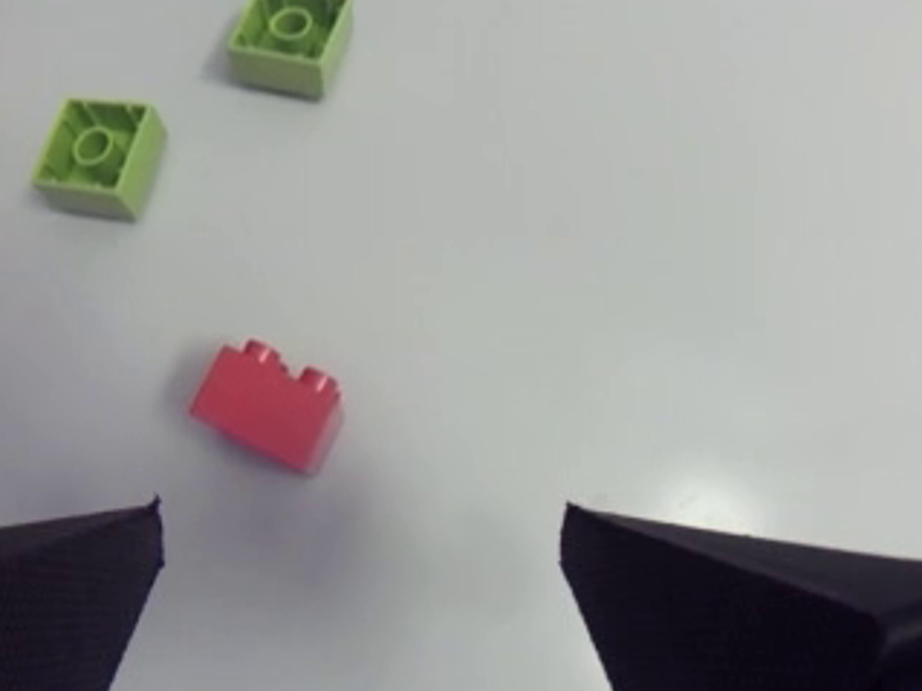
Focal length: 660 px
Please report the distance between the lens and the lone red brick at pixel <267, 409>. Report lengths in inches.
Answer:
Roughly 6.0 in from the viewpoint.
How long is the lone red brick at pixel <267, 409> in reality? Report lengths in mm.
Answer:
About 34 mm, I think.
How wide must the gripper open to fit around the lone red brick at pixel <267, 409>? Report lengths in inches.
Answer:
Probably around 0.9 in.
